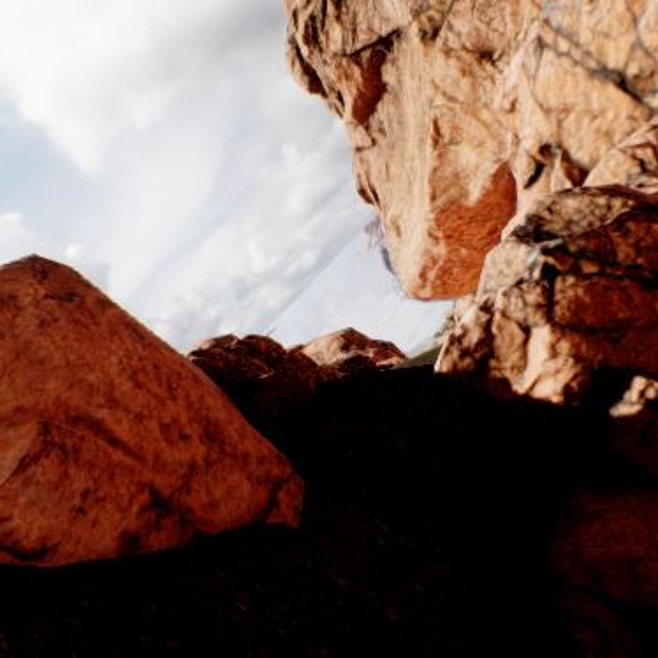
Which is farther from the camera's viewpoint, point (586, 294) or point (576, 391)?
point (586, 294)

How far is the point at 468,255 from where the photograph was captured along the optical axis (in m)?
30.5

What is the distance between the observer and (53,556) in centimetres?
608

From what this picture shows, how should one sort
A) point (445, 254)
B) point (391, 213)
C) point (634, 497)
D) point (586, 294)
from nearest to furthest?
point (634, 497), point (586, 294), point (445, 254), point (391, 213)

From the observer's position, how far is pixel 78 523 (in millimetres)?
6211

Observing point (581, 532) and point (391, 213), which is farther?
point (391, 213)

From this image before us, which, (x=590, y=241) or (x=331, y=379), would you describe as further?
(x=331, y=379)

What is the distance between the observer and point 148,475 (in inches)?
257

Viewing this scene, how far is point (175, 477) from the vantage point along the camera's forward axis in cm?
666

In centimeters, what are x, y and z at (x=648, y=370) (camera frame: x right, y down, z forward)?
(469, 59, 822)

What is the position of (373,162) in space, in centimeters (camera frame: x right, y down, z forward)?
(294, -1093, 3640)

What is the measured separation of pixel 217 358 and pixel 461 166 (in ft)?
69.8

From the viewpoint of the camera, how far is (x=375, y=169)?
36378mm

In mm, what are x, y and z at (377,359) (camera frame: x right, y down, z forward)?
(3936, 2404, 45705)

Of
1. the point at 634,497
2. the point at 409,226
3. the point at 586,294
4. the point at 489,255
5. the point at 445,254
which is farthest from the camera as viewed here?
the point at 409,226

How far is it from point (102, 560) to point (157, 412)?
1674 mm

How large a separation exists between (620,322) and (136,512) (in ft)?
24.4

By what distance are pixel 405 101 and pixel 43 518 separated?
101 feet

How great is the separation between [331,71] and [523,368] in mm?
30833

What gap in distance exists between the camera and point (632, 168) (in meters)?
13.9

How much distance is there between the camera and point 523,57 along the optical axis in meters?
19.9

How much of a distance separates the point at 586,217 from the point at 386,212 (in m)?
26.1

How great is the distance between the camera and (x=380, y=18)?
31386mm
